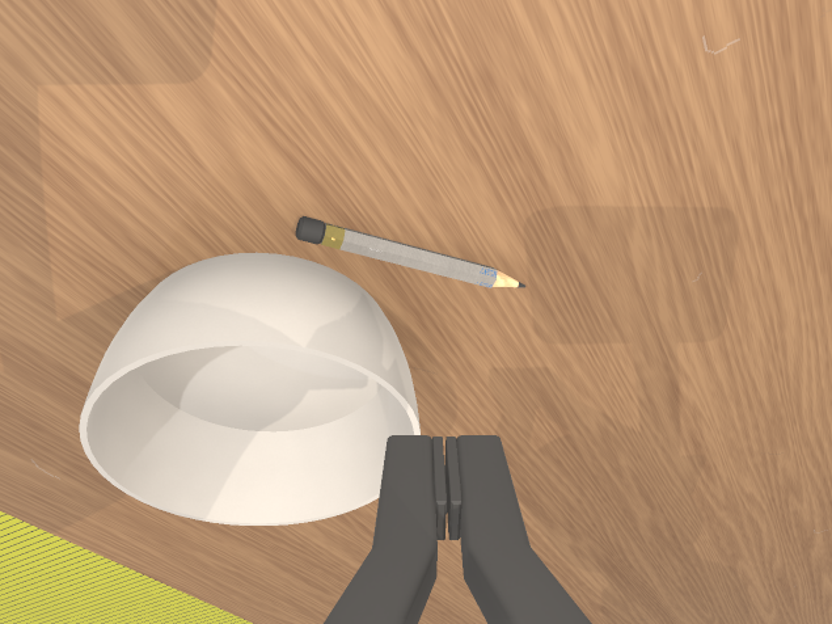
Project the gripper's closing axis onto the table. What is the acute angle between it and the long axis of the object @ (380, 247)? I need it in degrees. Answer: 22 degrees.
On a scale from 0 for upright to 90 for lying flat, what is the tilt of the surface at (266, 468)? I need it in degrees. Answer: 9 degrees.
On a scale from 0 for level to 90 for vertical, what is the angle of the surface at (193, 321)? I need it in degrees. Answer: 87 degrees.
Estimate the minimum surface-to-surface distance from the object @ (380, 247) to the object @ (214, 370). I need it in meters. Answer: 0.01 m.
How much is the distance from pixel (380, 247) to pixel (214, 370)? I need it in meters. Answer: 0.09 m.
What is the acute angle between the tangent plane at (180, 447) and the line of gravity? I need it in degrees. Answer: 10 degrees.
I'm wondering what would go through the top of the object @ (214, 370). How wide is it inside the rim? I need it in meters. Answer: 0.11 m.
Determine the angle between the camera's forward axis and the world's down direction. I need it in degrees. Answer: 47 degrees.
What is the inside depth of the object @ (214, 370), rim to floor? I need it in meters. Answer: 0.04 m.
